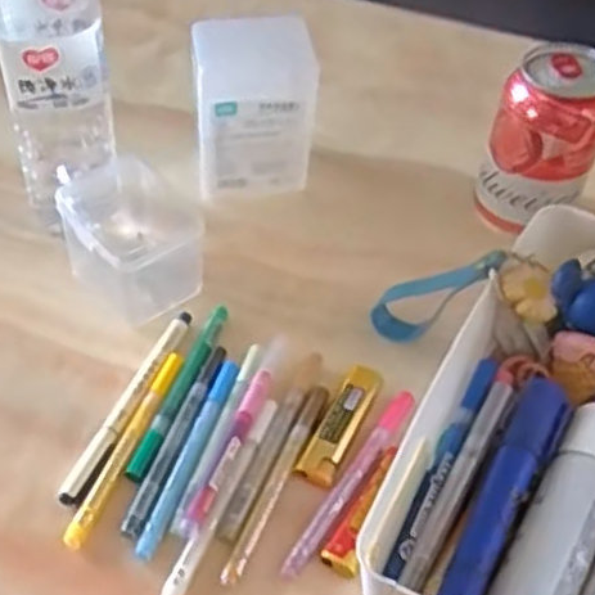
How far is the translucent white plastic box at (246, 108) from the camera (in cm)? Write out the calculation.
Edges: (254, 17), (254, 195)
Physical size ≈ 11.8 cm
Apparent size = 195 - 17 = 178 px
Focal length ≈ 900 px
Depth = focal length * physical size / apparent size = 900 * 11.8 / 178 = 59.7 cm
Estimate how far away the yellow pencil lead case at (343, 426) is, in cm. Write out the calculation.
Edges: (368, 367), (308, 482)
Physical size ≈ 7.1 cm
Apparent size = sqrt((368 - 308)^2 + (482 - 367)^2) = 130 px
Depth = focal length * physical size / apparent size = 900 * 7.1 / 130 = 49.2 cm
